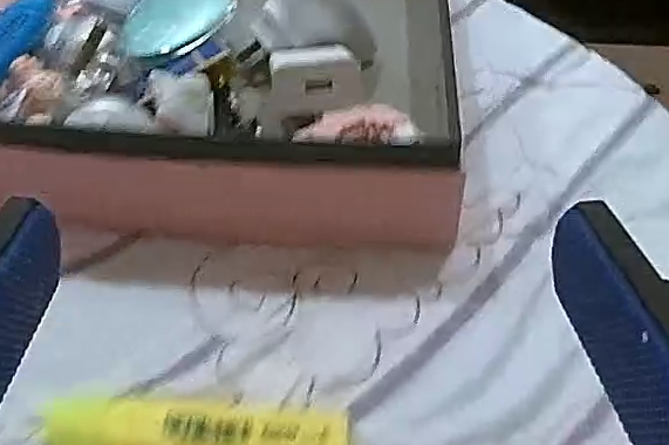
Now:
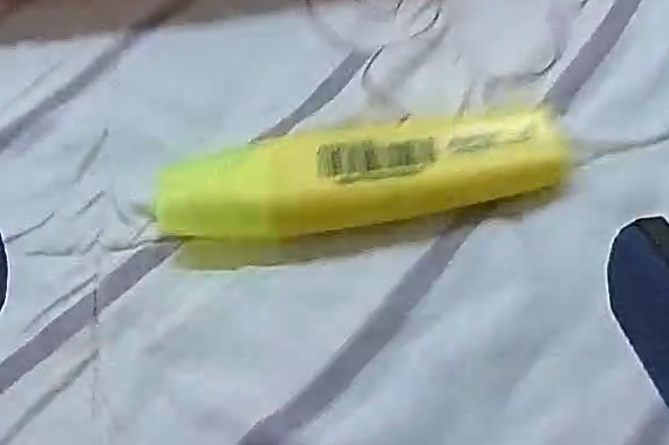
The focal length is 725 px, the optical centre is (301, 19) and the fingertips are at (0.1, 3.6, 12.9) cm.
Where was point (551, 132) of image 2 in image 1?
[342, 437]
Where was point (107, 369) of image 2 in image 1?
out of view
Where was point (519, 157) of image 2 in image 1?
out of view
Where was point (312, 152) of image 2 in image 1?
[161, 416]
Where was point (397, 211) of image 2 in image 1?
out of view
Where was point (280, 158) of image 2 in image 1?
[137, 413]
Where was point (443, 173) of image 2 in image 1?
out of view
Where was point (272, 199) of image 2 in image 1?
[125, 442]
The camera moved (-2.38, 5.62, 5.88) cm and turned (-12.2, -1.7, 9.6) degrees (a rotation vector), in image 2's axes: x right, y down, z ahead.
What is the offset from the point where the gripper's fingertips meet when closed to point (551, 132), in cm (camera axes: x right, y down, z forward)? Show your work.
Match in image 1: (342, 437)
Lens distortion: large, but it mostly cancels out here
Without the rotation = (342, 437) rotated by (12.2, 1.7, -9.6) degrees = (410, 240)
Shift in x = 410 - 551 = -141 px
Pixels from centre = 410 - 301 = 109 px
Depth = (focal length * move right - pixels from centre * move ahead) / shift = (725 * (-2.38) - 109 * 5.88) / (-141) = (-1725.5 - 640.92) / (-141) = -2366.42 / (-141) = 16.8 cm
Right of the camera: about 6.1 cm
Down from the camera: about 2.8 cm
Offset = (right, down, depth) - fingertips = (6.1, 2.8, 16.8) - (0.1, 3.6, 12.9) = (6.0, -0.8, 3.9) cm
Would closing now pinch that exact spot? no
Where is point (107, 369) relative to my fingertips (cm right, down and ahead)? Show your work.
Match in image 1: out of view, so can't triangulate
Depth: about 15.8 cm
Right of the camera: about -4.7 cm
Down from the camera: about 8.6 cm
Offset = (right, down, depth) - fingertips = (-4.7, 8.6, 15.8) - (0.1, 3.6, 12.9) = (-4.8, 5.0, 2.9) cm
Would closing now pinch that exact spot? no
